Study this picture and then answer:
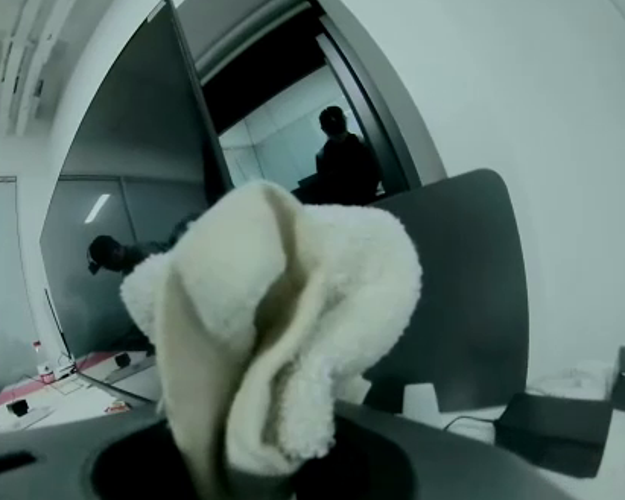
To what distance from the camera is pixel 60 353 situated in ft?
2.80

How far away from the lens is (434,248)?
209mm

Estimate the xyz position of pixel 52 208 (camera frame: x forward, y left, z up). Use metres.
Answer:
(0.237, 0.430, 0.089)

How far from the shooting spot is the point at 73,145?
7.05 inches

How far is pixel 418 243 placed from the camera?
214mm

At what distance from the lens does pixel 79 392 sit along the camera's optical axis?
41.9 cm

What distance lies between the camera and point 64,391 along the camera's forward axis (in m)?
0.43

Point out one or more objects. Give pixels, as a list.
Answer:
- monitor (114, 212)

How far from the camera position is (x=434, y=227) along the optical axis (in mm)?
207

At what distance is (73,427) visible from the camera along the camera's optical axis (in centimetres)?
3.3

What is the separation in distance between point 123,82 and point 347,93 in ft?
1.85

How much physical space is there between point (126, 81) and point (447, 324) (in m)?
0.36

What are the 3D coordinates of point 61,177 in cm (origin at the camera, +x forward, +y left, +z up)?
(20.5, 34.8, 12.2)
